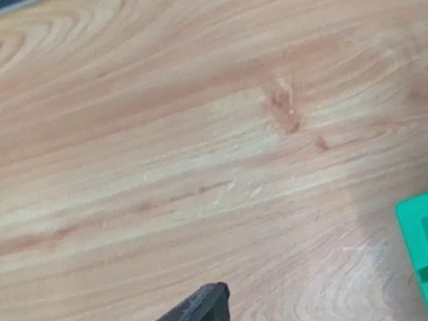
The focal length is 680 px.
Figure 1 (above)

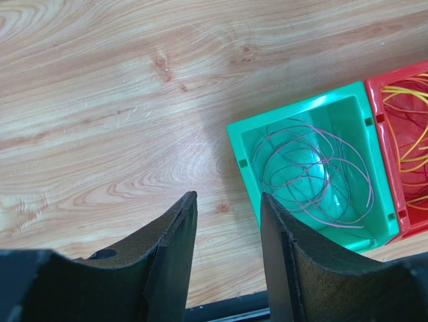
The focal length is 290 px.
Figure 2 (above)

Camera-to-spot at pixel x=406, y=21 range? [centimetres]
29
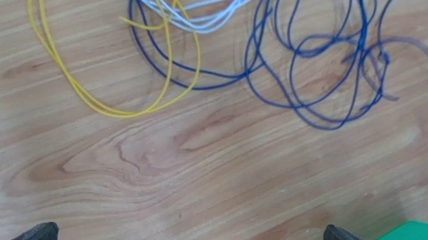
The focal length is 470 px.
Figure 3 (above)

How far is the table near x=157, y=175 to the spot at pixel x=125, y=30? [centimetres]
10
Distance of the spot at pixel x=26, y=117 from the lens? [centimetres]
30
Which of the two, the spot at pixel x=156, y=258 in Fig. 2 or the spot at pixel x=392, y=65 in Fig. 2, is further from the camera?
spot at pixel x=392, y=65 in Fig. 2
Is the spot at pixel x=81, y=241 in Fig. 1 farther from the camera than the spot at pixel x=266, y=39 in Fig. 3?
yes
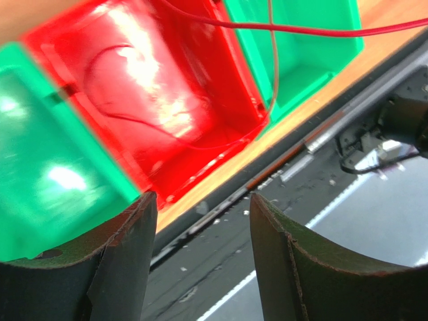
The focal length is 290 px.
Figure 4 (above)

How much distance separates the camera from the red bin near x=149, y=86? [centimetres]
27
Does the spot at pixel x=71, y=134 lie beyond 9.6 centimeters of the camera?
yes
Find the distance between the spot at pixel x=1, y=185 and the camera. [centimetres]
23
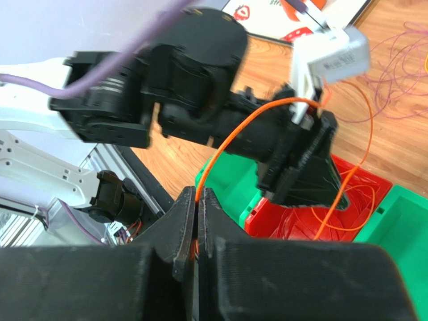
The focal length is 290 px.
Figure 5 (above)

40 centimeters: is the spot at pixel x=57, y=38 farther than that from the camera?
yes
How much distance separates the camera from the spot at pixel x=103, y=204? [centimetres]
51
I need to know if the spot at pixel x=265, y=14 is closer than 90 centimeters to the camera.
yes
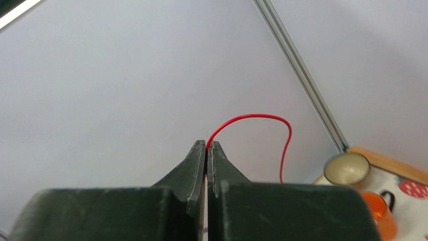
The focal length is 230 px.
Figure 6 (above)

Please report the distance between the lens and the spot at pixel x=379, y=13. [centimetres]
45
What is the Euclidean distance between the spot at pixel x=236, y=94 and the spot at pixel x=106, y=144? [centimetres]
43
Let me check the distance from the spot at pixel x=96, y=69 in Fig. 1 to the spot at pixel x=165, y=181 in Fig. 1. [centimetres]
8
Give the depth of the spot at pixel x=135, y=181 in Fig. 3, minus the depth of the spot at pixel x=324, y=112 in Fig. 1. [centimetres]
-7
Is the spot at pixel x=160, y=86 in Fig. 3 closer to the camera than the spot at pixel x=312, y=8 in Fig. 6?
yes
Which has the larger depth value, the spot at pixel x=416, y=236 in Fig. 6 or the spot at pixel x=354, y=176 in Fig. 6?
spot at pixel x=354, y=176 in Fig. 6
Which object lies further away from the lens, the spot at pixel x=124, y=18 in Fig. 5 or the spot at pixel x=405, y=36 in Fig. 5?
spot at pixel x=124, y=18 in Fig. 5
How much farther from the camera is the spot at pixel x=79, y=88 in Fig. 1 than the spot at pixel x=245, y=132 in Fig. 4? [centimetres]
17
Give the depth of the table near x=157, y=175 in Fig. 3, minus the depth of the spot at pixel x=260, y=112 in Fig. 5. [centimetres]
8
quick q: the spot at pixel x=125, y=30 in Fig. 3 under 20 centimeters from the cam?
no
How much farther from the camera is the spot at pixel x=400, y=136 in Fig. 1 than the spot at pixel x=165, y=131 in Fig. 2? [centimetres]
6
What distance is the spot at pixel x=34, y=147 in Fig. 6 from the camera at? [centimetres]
62
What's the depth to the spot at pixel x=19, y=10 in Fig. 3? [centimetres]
30
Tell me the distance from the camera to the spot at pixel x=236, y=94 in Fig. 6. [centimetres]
75
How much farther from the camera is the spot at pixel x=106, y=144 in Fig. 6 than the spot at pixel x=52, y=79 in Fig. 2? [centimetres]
35
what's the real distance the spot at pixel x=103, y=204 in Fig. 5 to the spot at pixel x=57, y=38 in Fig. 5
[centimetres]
42
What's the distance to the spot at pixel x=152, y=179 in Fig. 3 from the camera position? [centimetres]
33
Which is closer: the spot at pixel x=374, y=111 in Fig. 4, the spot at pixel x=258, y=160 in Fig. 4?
spot at pixel x=258, y=160 in Fig. 4
